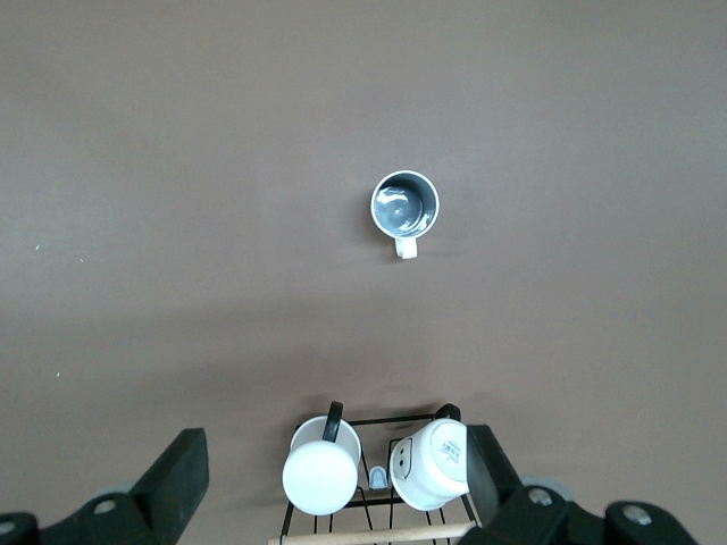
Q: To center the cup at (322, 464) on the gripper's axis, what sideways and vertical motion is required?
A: Left by 3.6 cm, then down by 19.4 cm
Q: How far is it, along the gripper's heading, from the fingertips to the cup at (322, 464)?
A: 31.2 cm
